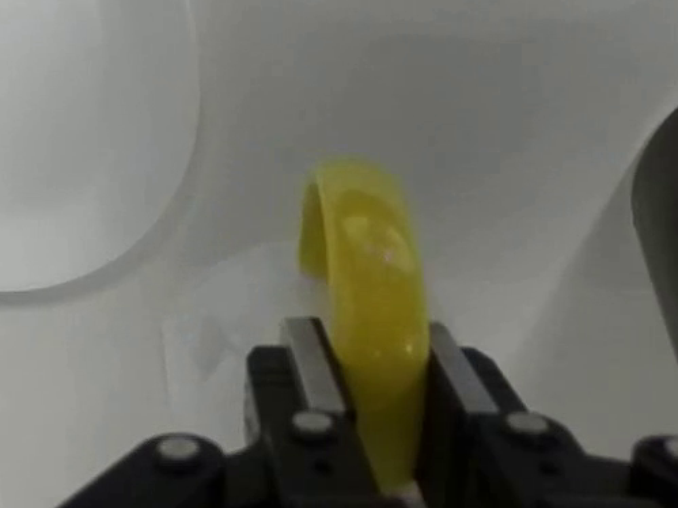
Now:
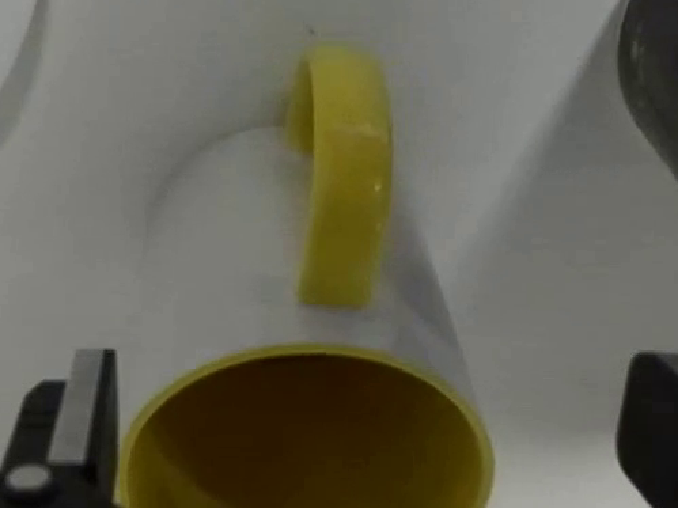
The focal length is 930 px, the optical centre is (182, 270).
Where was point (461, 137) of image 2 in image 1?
[510, 259]
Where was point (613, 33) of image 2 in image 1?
[628, 184]
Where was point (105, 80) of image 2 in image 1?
[240, 205]
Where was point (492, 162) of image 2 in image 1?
[537, 279]
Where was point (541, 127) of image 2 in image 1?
[575, 255]
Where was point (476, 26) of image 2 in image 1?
[518, 180]
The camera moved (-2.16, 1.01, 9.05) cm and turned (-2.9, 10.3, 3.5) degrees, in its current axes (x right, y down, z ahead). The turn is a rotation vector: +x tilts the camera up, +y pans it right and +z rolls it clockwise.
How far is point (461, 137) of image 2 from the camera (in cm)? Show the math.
Same point in image 1: (510, 259)
Lens distortion: small
Corrected for the turn = (510, 259) rotated by (2.9, -10.3, -3.5) degrees = (329, 199)
Parallax in x = 329 − 461 = -132 px
Pixels from centre = 329 − 182 = 147 px
Depth = (focal length × move right − pixels from centre × move ahead) ÷ parallax = (930 × (-2.16) − 147 × 9.05) ÷ (-132) = (-2008.8 − 1330.35) ÷ (-132) = -3339.15 ÷ (-132) = 25.3 cm
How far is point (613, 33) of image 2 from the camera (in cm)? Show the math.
Same point in image 1: (628, 184)
Lens distortion: small
Corrected for the turn = (628, 184) rotated by (2.9, -10.3, -3.5) degrees = (432, 123)
Parallax in x = 432 − 613 = -181 px
Pixels from centre = 432 − 182 = 250 px
Depth = (focal length × move right − pixels from centre × move ahead) ÷ parallax = (930 × (-2.16) − 250 × 9.05) ÷ (-181) = (-2008.8 − 2262.5) ÷ (-181) = -4271.3 ÷ (-181) = 23.6 cm
